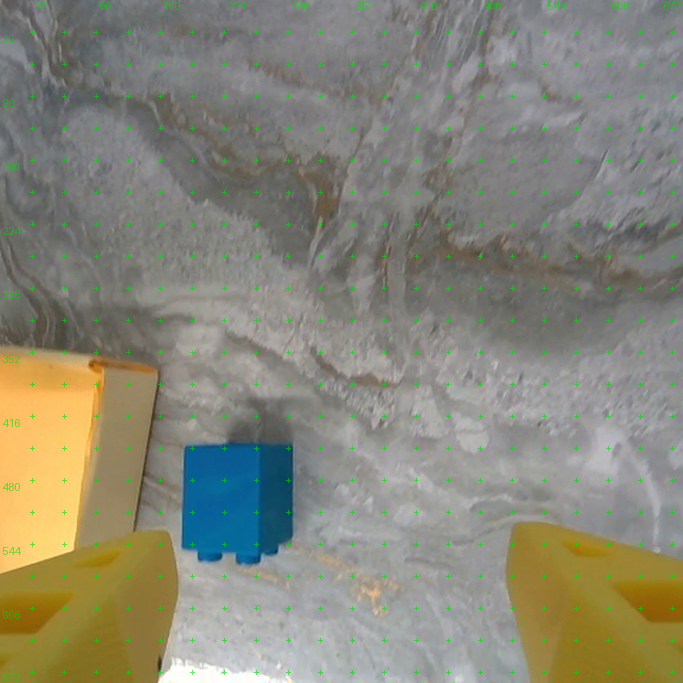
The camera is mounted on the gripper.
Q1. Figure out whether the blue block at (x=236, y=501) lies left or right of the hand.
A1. Left.

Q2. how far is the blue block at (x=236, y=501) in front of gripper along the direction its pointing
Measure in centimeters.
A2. 8.7 cm.

